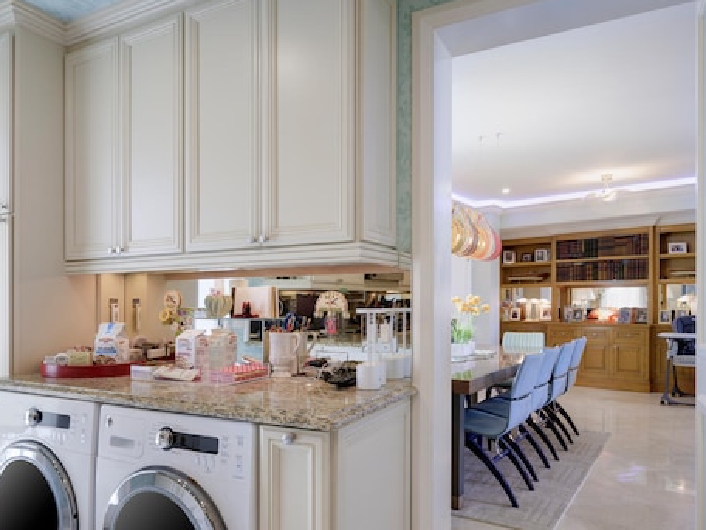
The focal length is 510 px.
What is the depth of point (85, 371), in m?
2.152
